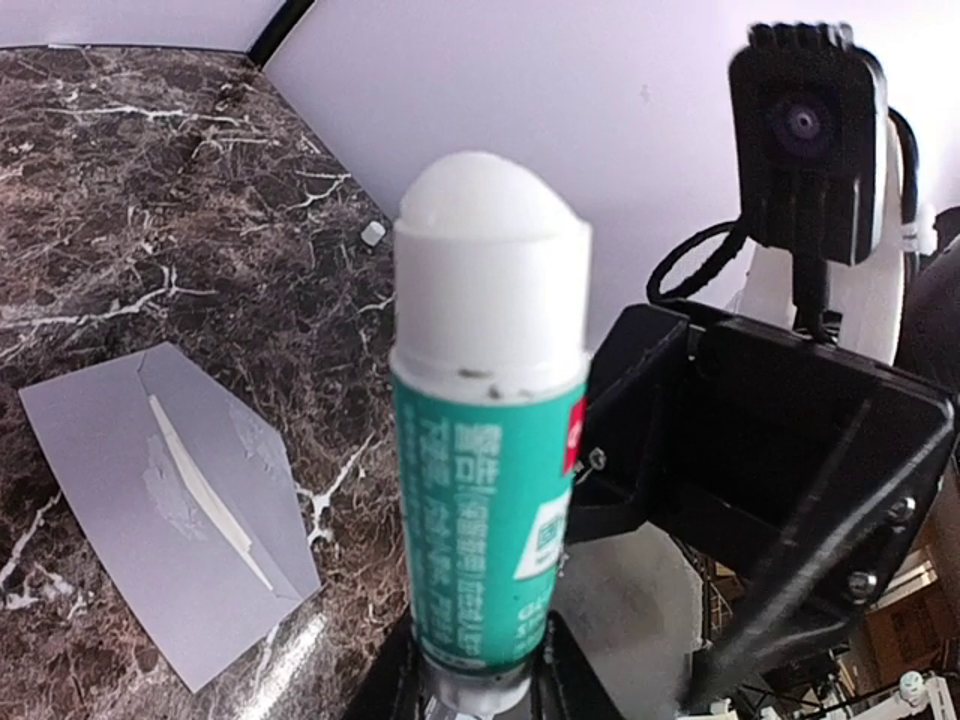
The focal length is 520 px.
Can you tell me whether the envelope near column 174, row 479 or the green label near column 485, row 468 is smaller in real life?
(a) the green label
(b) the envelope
a
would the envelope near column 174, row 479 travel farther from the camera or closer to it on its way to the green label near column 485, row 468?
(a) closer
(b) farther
a
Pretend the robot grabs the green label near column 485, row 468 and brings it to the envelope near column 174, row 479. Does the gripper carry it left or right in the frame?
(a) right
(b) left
b
